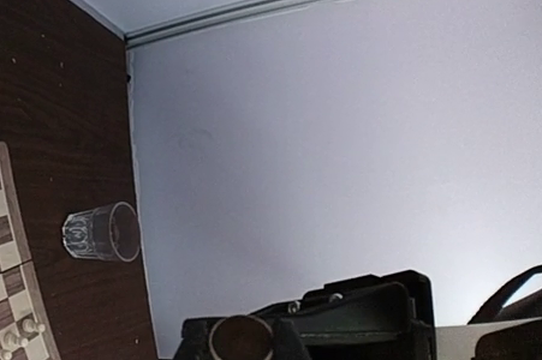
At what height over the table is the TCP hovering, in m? 0.350 m
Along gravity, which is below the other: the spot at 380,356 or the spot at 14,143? the spot at 14,143
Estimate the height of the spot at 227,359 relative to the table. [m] 0.350 m
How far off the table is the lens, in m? 0.379 m
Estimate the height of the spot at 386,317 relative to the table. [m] 0.389 m
